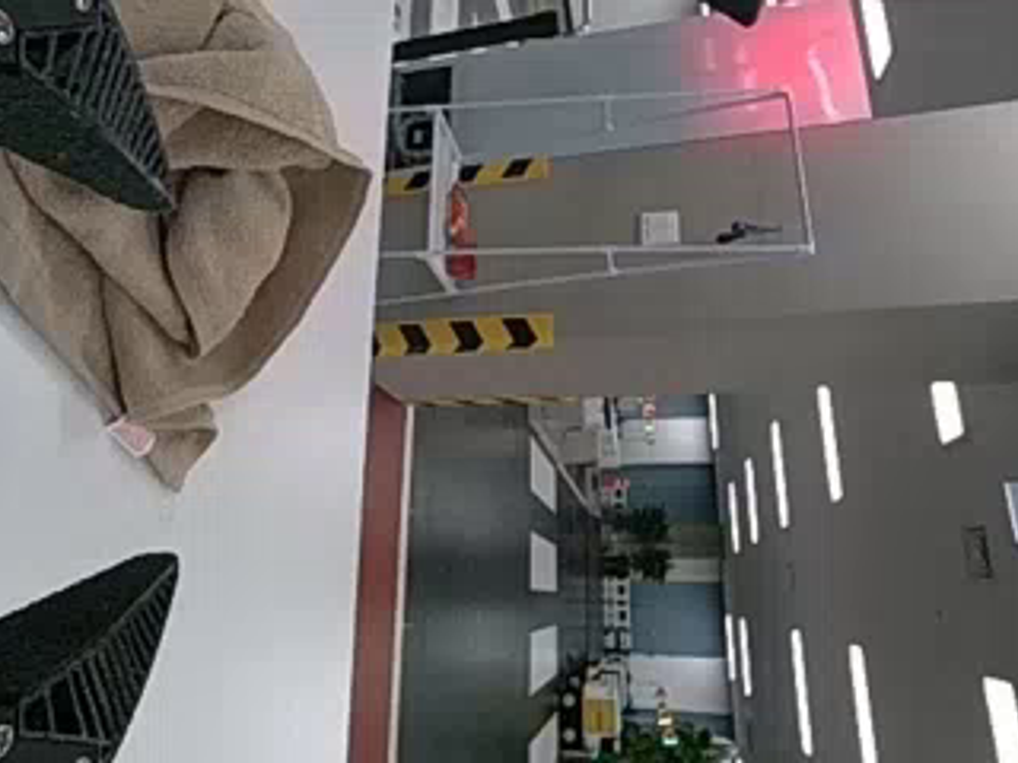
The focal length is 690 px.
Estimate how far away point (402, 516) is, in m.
3.193
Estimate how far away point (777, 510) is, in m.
8.281
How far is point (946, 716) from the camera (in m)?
3.951
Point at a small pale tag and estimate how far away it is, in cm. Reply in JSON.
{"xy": [132, 437], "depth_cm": 36.7}
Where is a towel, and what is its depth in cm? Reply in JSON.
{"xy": [163, 300], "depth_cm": 36.2}
